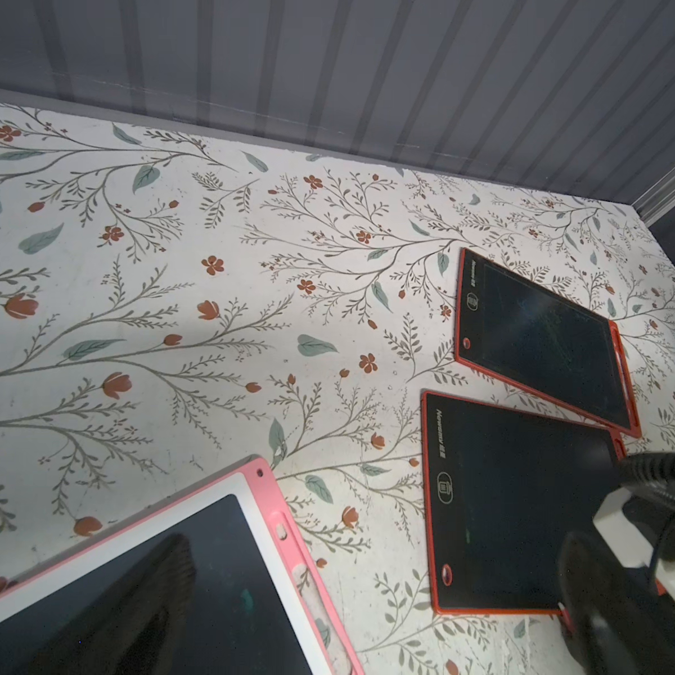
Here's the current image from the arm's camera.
hand lateral shift for the floral table cover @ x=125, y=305: left by 16.8 cm
the floral table cover along-axis distance ahead of gripper: 17.5 cm
